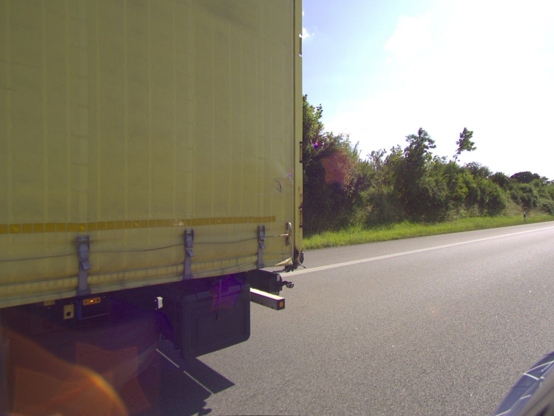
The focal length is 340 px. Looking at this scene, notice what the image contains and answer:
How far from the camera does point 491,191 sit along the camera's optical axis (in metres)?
37.8

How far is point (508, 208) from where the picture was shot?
4011 centimetres

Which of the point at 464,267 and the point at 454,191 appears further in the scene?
the point at 454,191

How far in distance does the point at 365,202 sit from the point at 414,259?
42.5 feet

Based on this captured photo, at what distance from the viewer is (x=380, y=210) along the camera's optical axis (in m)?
23.2

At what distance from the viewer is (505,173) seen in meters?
52.5

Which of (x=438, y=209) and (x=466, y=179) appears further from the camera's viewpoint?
(x=466, y=179)

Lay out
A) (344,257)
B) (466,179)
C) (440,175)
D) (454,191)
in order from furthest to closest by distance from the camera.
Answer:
1. (466,179)
2. (454,191)
3. (440,175)
4. (344,257)

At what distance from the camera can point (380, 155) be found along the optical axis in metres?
31.1

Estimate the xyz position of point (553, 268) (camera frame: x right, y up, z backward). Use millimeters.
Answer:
(6683, -1396, -8715)

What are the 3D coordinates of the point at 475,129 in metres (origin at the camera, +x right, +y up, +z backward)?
(18.89, 7.17, -33.76)

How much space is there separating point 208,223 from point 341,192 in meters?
19.0

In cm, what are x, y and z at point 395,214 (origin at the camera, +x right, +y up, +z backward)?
(804, -39, -2378)

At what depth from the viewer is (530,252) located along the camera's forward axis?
1124cm

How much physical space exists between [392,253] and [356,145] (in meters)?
11.3

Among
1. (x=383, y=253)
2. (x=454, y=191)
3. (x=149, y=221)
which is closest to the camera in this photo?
(x=149, y=221)

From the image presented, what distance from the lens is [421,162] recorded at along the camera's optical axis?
26358 millimetres

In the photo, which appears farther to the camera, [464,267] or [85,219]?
[464,267]

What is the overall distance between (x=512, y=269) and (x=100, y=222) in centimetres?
909

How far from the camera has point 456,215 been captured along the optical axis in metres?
29.1

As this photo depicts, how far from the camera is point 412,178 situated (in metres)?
26.1

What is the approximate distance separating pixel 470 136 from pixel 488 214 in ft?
25.8

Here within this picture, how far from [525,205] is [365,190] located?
37.1 m
